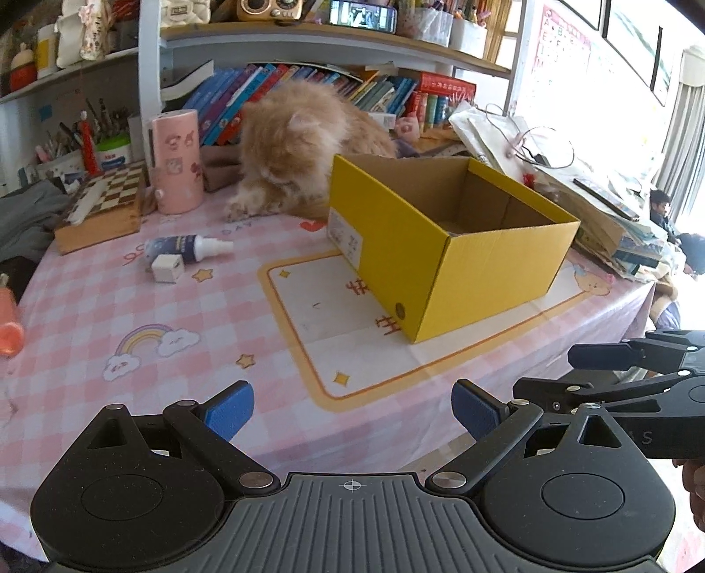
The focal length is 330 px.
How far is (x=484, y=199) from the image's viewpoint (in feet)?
1.502

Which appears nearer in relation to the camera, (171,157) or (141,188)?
(171,157)

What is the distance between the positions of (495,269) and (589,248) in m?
0.430

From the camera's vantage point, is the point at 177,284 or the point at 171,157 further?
the point at 171,157

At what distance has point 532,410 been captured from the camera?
86 mm

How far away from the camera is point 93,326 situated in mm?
268

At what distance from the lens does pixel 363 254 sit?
356mm

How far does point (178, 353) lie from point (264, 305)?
0.100 meters

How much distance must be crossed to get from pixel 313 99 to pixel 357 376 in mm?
415

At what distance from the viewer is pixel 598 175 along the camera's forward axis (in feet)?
4.375

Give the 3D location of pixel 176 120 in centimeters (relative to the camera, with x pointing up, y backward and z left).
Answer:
(26.4, -37.0, 25.7)

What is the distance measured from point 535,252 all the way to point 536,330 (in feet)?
0.309

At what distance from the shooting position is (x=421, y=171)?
435mm

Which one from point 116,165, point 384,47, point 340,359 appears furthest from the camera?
point 384,47

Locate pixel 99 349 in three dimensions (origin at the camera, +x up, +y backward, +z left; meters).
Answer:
(-0.045, -0.250, 0.250)

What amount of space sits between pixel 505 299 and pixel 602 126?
2.027 meters

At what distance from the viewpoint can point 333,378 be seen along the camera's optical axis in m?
0.268

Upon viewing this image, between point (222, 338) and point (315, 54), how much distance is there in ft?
2.649

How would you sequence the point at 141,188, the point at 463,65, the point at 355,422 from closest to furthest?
1. the point at 355,422
2. the point at 141,188
3. the point at 463,65

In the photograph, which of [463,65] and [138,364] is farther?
[463,65]

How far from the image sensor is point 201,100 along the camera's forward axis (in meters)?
0.557

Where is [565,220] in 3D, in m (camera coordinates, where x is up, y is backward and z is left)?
(0.104, -0.342, -0.264)

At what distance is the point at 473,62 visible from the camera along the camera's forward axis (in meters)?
0.677
